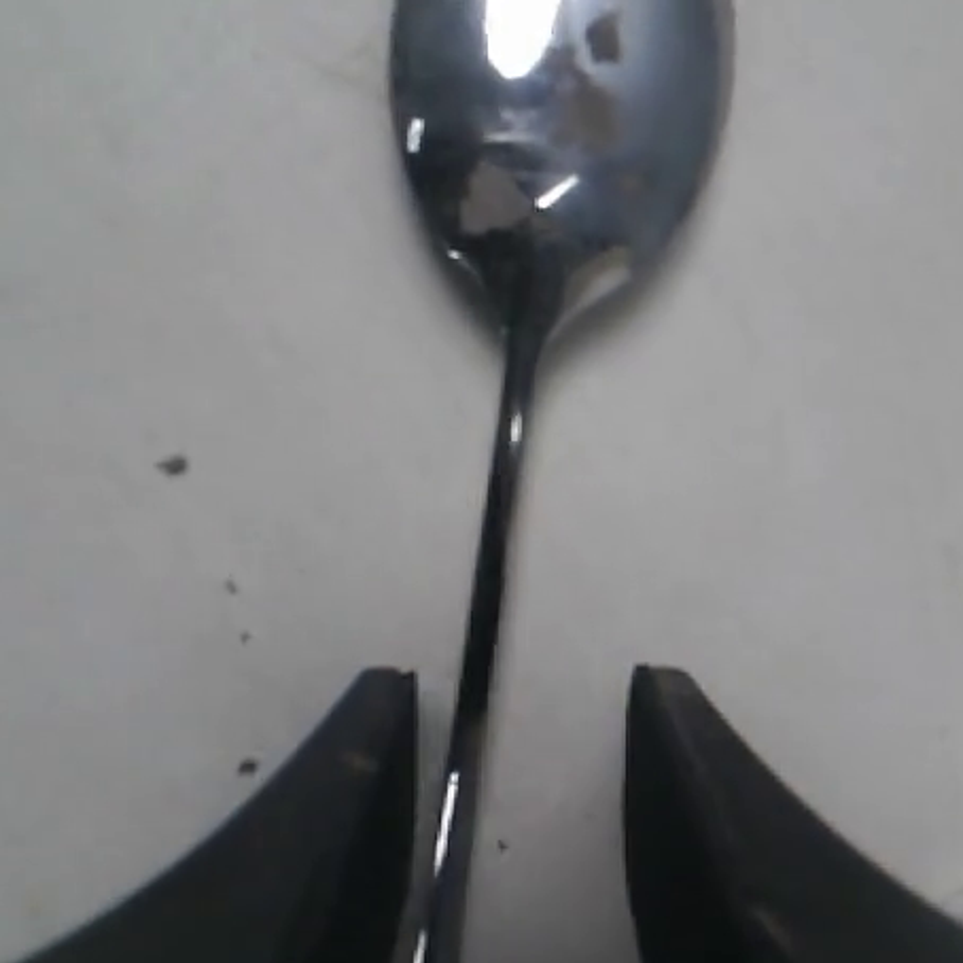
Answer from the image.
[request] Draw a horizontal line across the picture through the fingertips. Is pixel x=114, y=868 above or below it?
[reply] below
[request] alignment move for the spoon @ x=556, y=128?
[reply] right by 0.3 cm, up by 6.6 cm
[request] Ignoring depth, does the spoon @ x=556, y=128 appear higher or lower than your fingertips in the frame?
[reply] higher
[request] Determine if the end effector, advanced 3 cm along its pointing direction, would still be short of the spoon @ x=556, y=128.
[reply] nope
